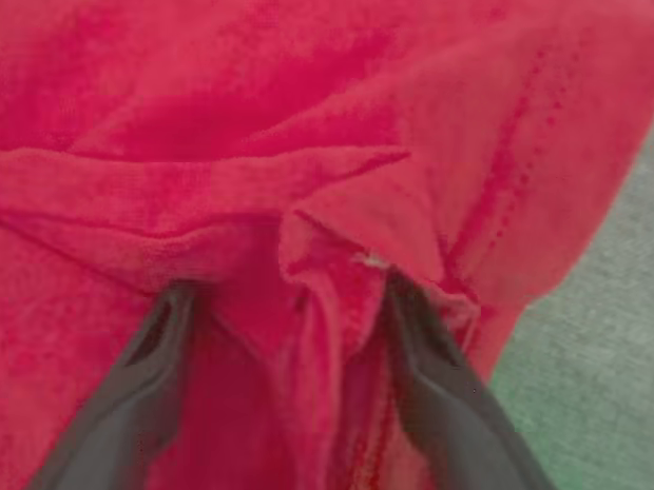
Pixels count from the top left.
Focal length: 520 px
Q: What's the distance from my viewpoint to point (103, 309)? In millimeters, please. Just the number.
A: 101
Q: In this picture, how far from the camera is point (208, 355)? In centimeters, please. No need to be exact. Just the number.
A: 10
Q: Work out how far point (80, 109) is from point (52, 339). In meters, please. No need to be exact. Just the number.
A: 0.05
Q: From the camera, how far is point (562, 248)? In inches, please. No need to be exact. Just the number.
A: 4
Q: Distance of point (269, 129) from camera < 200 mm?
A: Yes.
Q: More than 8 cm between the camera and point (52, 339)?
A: Yes.
